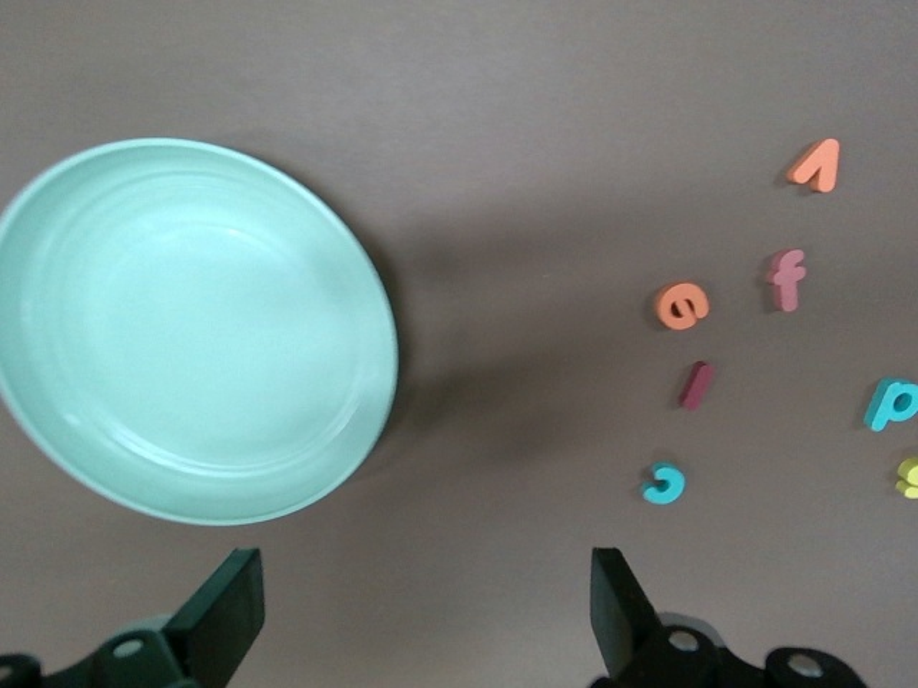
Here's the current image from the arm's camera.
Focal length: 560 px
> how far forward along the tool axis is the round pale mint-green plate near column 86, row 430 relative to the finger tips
5.0 in ahead.
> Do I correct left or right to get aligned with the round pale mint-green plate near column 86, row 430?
That's left.
